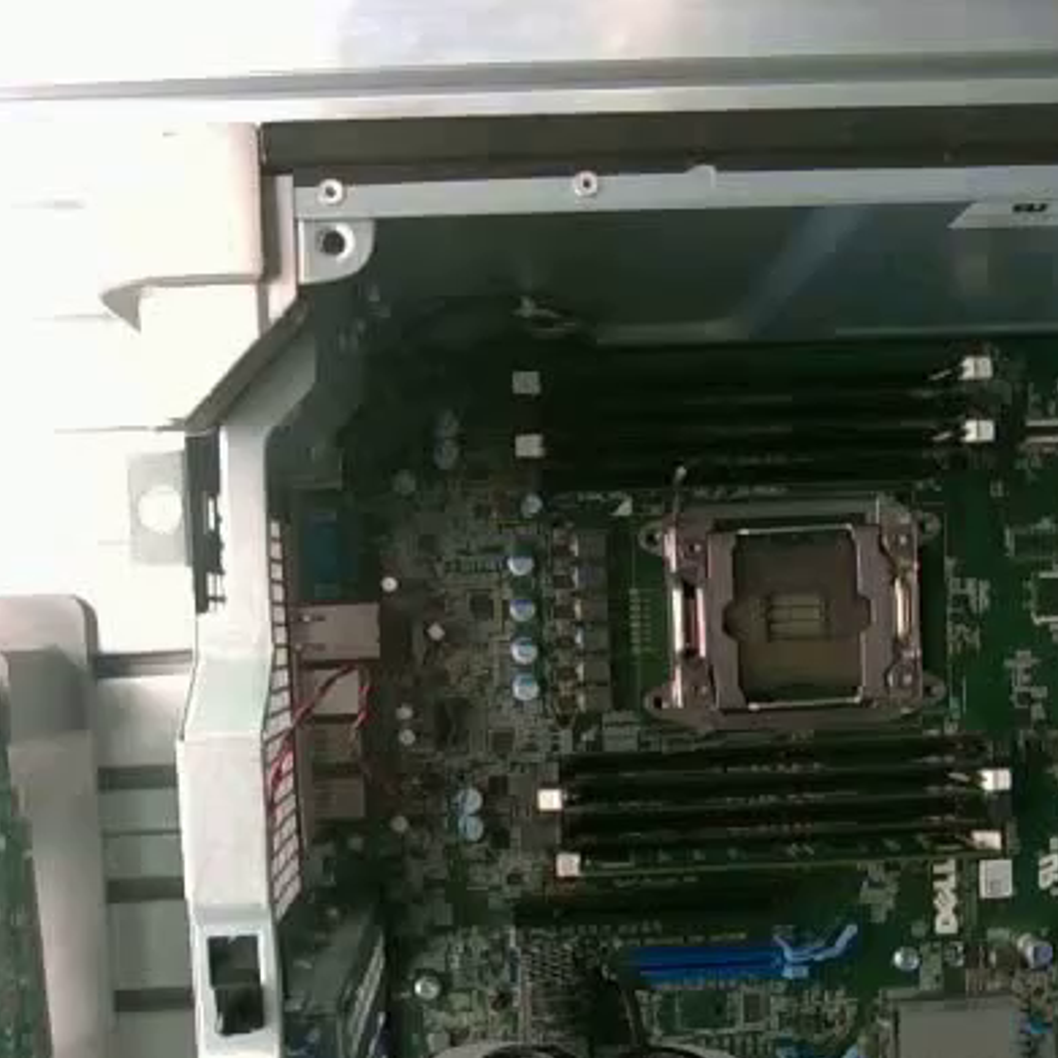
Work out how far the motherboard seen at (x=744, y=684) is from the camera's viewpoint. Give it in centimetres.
roughly 35.9 cm
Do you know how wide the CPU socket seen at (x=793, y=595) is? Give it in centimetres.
roughly 8.4 cm
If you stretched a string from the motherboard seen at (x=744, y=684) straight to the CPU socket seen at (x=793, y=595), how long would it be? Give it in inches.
roughly 1.4 in
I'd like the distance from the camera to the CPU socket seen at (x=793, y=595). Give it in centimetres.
roughly 35.9 cm
